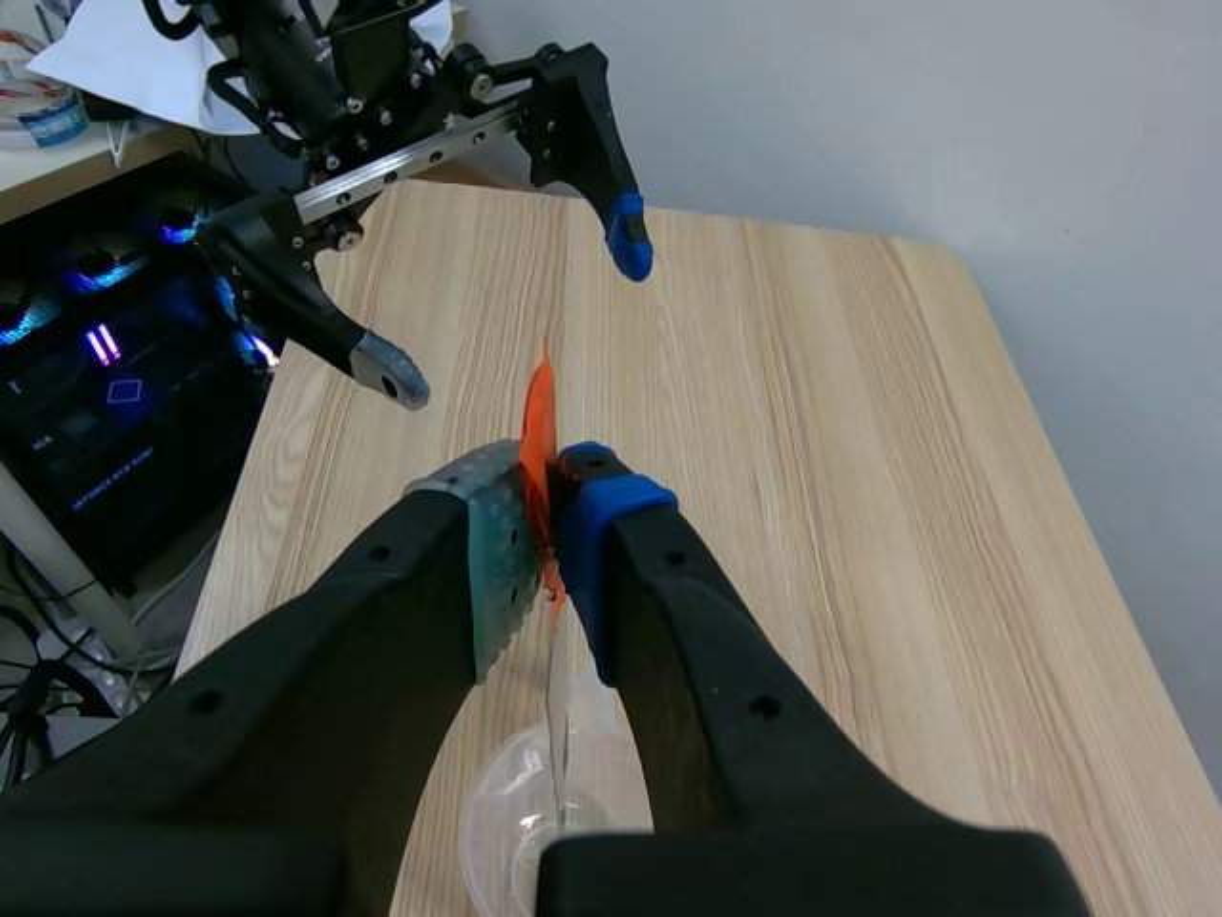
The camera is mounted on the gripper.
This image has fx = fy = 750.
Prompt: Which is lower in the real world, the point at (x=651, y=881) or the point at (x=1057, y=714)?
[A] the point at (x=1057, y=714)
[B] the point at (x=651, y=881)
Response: A

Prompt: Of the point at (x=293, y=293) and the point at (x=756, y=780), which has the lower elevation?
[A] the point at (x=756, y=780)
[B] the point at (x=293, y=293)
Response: B

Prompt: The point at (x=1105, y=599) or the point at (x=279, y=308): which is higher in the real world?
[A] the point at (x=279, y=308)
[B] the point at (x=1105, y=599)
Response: A

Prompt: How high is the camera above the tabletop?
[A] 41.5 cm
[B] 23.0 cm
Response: A

